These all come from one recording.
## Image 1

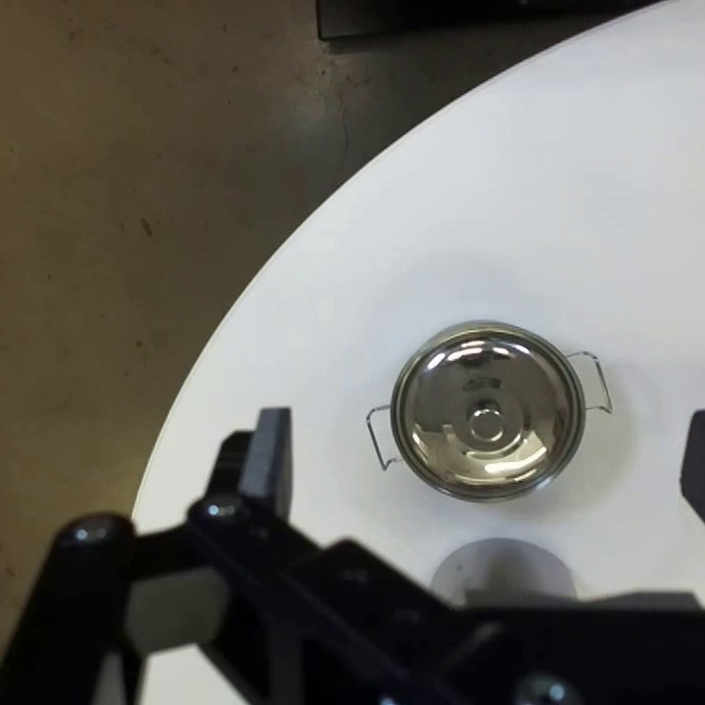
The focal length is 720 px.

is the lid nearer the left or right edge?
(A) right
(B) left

A

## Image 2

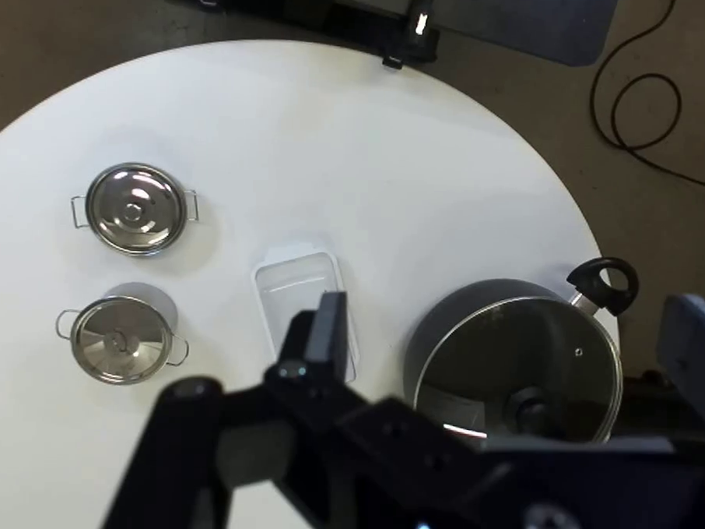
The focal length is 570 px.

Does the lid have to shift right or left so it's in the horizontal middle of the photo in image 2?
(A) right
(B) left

A

